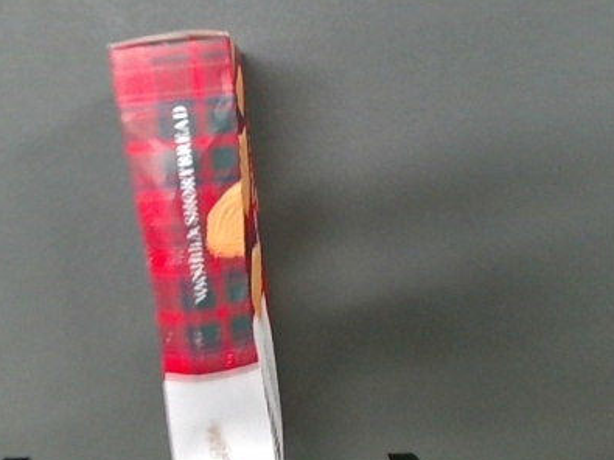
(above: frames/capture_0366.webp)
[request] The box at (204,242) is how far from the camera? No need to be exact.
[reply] approx. 217 mm
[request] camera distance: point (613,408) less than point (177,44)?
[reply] no
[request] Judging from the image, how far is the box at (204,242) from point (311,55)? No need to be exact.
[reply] approx. 131 mm
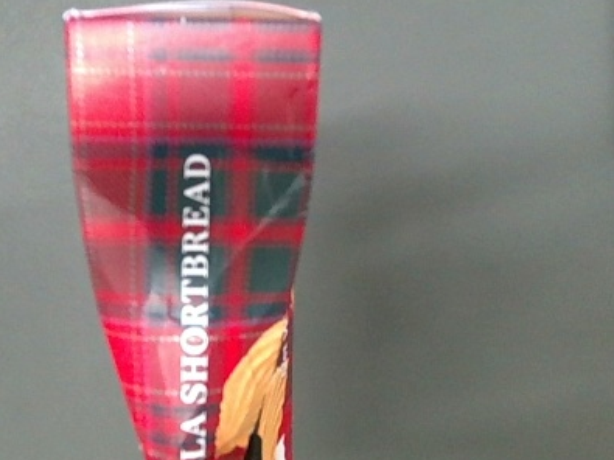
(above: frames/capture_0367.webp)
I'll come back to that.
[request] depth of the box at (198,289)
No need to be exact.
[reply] approx. 97 mm
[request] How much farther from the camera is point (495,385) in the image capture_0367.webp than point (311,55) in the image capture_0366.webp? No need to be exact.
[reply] 126 mm
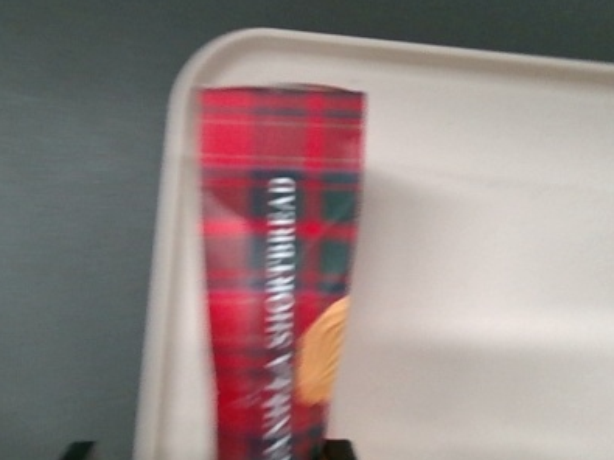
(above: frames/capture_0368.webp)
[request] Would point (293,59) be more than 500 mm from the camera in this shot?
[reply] no
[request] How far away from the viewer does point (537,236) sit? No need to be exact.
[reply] approx. 260 mm
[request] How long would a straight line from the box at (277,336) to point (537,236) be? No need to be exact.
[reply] approx. 160 mm
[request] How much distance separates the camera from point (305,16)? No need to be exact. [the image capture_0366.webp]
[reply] approx. 299 mm
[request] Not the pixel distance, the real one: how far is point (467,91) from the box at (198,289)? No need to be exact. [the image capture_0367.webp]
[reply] approx. 325 mm
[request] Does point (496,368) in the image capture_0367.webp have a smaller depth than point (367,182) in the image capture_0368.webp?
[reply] no
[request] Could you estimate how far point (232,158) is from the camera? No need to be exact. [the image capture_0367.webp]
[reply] approx. 94 mm
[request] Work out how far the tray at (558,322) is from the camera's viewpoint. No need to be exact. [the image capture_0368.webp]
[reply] approx. 257 mm
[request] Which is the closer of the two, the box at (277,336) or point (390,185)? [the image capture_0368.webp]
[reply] the box at (277,336)
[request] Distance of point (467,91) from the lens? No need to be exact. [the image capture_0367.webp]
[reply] approx. 386 mm
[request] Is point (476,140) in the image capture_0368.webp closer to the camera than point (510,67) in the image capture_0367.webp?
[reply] yes
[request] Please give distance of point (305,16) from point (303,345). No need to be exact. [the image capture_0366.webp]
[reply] approx. 171 mm
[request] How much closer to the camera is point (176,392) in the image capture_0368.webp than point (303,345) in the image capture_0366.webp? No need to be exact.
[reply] 94 mm
